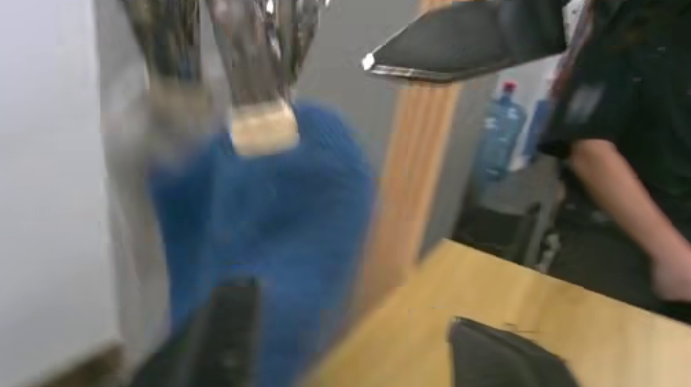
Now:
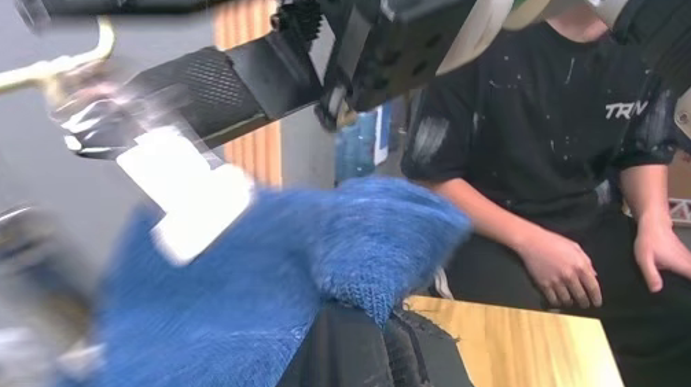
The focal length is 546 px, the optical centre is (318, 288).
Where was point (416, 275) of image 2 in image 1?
moved
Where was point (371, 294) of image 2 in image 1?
moved
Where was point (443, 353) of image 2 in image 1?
on the gripper
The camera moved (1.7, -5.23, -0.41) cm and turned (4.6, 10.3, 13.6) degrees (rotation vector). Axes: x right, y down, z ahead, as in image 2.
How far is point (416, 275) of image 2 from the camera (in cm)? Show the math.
Match in image 1: it moved, so can't triangulate
Depth ≈ 9.5 cm
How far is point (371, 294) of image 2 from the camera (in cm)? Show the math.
Match in image 1: it moved, so can't triangulate
Depth ≈ 8.9 cm
